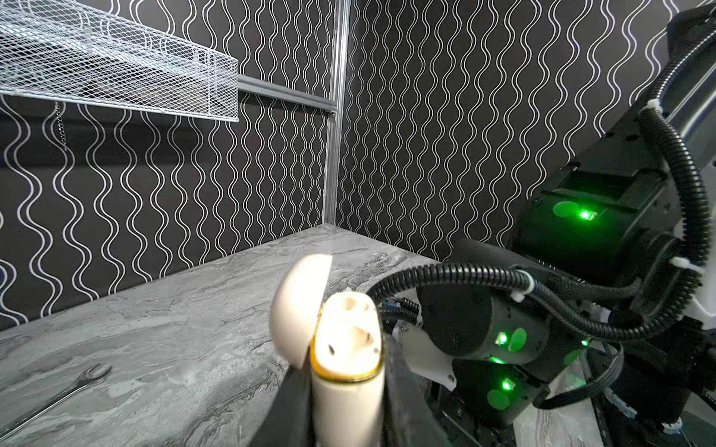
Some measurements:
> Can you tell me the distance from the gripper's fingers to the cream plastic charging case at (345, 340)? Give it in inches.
Roughly 1.1 in.
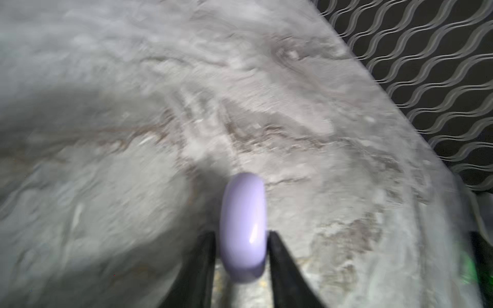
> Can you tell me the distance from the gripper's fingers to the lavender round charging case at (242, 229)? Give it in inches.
Roughly 1.2 in.
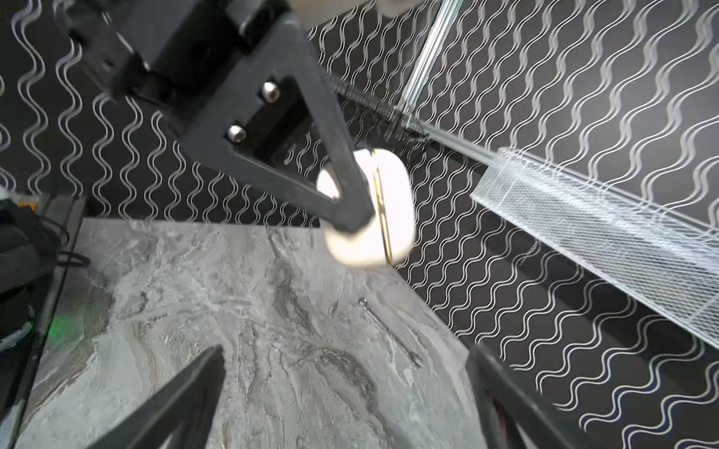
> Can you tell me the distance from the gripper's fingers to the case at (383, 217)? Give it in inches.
Roughly 2.2 in.
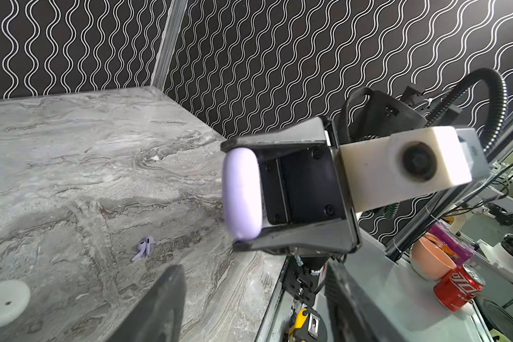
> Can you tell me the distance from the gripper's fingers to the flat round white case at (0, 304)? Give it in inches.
Roughly 14.8 in.
